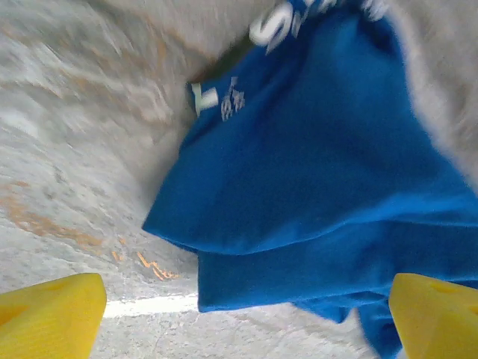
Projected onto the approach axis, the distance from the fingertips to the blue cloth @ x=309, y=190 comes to 60 mm.
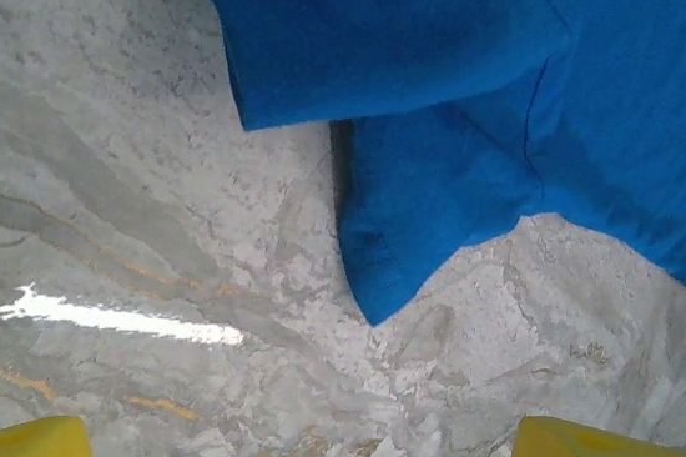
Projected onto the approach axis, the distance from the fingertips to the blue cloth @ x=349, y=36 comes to 55 mm.
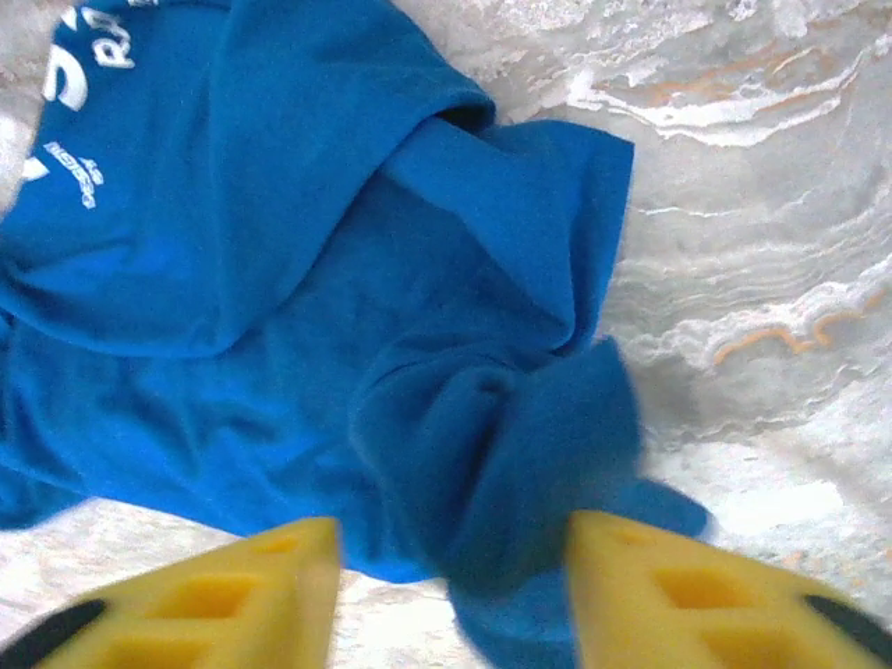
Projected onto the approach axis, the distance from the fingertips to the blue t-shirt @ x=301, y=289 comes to 150 mm.
